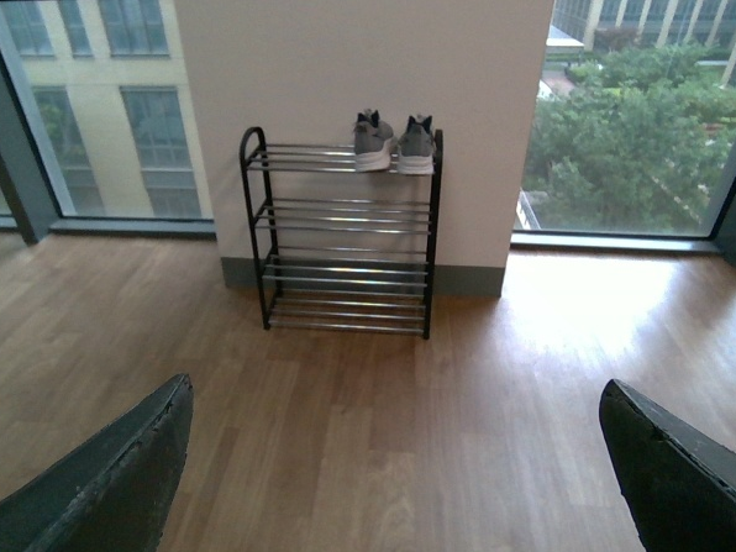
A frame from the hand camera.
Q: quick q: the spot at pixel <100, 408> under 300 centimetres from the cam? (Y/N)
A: Y
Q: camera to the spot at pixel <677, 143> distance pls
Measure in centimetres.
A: 168.0 centimetres
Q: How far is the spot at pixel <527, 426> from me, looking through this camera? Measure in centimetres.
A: 107.5 centimetres
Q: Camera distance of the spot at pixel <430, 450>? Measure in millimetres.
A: 1021 millimetres
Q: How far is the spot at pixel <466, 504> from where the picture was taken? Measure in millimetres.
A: 920 millimetres
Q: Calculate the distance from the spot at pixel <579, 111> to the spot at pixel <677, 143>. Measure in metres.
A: 0.354 metres
